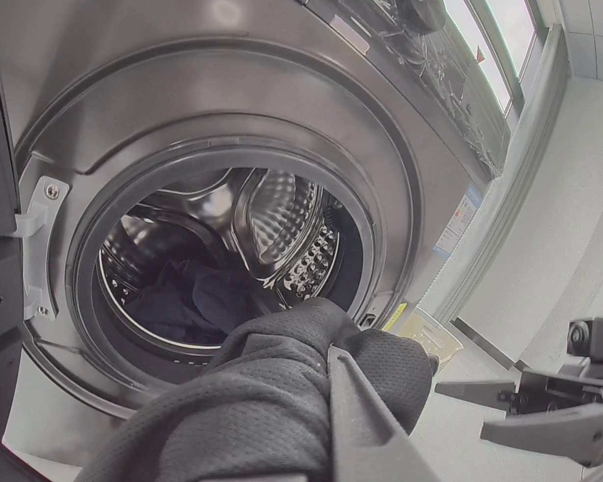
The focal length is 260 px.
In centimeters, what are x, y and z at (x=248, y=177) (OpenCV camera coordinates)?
(-10.1, -11.8, 46.5)

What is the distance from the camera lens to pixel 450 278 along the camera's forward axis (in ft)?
5.442

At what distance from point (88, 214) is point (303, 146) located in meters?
0.170

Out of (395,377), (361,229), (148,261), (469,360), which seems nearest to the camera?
(395,377)

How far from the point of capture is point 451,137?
24.5 cm

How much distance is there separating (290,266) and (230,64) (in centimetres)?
50.8

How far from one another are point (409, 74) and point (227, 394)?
0.253 meters

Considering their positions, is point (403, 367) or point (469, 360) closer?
point (403, 367)

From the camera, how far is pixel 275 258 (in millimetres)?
614

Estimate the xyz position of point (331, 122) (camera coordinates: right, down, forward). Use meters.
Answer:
(0.024, -0.098, 0.196)

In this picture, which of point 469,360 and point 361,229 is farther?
point 469,360

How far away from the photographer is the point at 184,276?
396 mm

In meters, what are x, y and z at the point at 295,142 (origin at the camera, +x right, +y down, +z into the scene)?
(-0.005, -0.078, 0.192)

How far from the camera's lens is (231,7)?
0.118 m

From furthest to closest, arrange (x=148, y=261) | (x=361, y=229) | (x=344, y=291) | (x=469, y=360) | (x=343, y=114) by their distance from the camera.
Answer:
1. (x=469, y=360)
2. (x=148, y=261)
3. (x=344, y=291)
4. (x=361, y=229)
5. (x=343, y=114)

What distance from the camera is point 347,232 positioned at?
292 millimetres

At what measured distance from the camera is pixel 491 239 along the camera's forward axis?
66.72 inches

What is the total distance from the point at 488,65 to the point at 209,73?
78.19 inches

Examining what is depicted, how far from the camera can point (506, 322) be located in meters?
1.767

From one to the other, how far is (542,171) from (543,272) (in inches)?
34.77

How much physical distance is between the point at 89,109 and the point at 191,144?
73mm

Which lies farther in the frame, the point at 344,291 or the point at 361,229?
the point at 344,291

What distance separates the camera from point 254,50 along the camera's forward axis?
0.463ft
